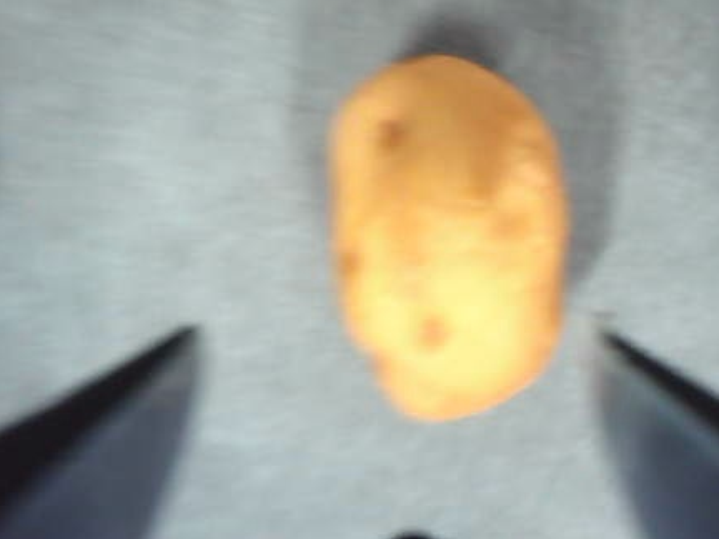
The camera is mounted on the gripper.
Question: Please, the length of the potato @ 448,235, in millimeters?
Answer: 93 mm, roughly.

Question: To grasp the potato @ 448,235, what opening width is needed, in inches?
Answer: About 2.3 in across.

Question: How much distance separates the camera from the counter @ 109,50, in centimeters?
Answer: Roughly 23.9 cm.

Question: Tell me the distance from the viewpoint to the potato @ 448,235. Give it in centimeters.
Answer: 16.9 cm from the camera.

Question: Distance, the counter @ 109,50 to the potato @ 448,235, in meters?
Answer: Best guess: 0.137 m.

